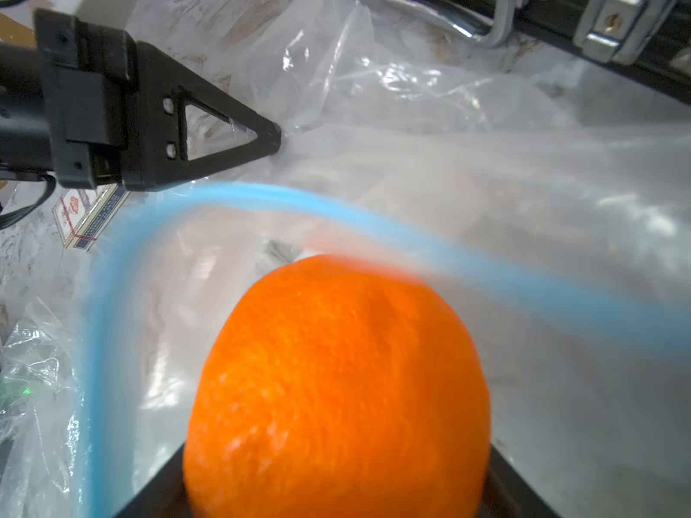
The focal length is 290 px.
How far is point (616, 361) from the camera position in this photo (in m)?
0.133

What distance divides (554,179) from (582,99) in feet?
0.138

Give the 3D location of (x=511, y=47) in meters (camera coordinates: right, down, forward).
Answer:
(0.096, -0.115, 0.172)

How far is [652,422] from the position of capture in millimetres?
126

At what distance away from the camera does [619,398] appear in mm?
131

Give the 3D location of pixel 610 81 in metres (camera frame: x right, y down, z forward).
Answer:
(0.134, -0.084, 0.152)

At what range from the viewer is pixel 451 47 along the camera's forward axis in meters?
0.185

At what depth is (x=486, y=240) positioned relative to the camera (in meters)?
0.159

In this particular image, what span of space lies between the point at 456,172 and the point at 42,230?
0.469m

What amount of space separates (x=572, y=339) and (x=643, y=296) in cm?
3.3

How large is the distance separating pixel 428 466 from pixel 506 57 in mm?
202

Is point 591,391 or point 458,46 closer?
point 591,391

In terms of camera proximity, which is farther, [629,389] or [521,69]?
[521,69]

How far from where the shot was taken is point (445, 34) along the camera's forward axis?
7.40 inches

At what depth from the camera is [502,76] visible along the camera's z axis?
0.561 ft

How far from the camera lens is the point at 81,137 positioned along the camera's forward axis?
0.391ft

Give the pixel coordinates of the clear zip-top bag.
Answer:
(511, 179)

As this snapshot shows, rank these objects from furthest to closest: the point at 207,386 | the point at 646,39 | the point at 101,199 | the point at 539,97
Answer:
the point at 101,199 > the point at 539,97 > the point at 646,39 > the point at 207,386
